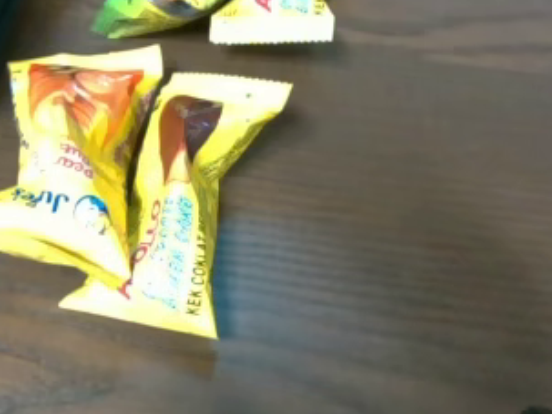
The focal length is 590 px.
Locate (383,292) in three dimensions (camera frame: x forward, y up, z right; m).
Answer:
(0.219, -0.031, 0.039)

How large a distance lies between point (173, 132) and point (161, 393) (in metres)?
0.090

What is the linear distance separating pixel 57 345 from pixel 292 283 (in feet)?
0.280

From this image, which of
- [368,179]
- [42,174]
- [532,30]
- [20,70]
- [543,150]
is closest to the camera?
[42,174]

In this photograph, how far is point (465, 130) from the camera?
0.887 feet

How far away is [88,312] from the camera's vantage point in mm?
198

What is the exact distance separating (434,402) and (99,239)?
0.398 ft

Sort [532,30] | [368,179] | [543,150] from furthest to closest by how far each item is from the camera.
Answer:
[532,30], [543,150], [368,179]

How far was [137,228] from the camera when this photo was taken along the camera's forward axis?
7.86 inches

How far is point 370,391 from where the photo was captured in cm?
19.7

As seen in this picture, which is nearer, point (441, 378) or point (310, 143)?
point (441, 378)

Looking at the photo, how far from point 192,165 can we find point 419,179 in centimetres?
9.7

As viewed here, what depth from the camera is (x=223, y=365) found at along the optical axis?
0.639ft

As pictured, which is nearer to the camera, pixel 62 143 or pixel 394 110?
pixel 62 143

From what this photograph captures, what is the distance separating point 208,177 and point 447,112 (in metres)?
0.120

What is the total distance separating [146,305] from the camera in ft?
0.617

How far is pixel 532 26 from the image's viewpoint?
1.040ft

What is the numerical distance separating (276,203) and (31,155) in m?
0.094

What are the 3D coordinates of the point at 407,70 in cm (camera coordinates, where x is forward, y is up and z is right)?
(28.8, 6.4, 6.0)

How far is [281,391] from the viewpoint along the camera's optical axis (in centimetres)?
19.3

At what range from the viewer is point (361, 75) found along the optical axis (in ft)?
0.926

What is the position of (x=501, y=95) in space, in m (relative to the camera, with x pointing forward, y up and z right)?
(0.285, 0.050, 0.103)

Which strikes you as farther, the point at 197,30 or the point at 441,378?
the point at 197,30
